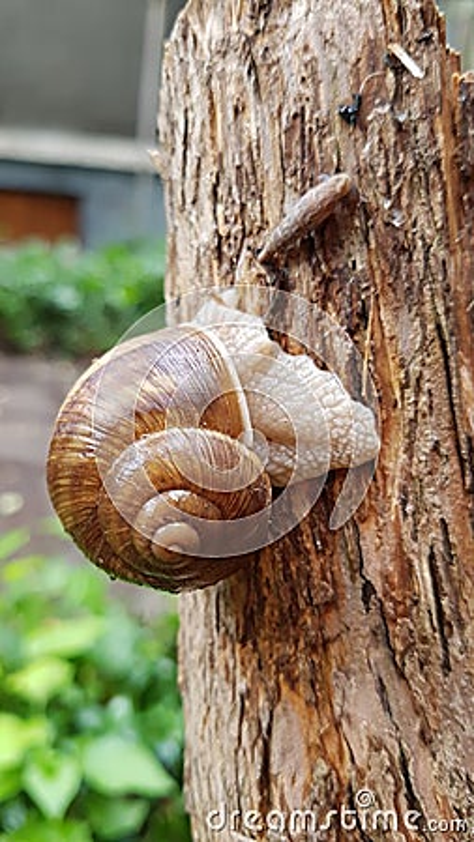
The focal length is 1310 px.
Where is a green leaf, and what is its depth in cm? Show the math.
Location: (124, 768)
Opposite edges: (83, 754), (175, 786)
Apparent span = √((175 - 83)² + (786 - 754)²) = 97 px
True span ≈ 4.0 cm
Depth = focal length · true span / apparent span = 1310 · 4.0 / 97 = 54.0 cm
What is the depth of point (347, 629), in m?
0.358
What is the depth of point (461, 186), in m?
0.347
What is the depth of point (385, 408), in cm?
35.2
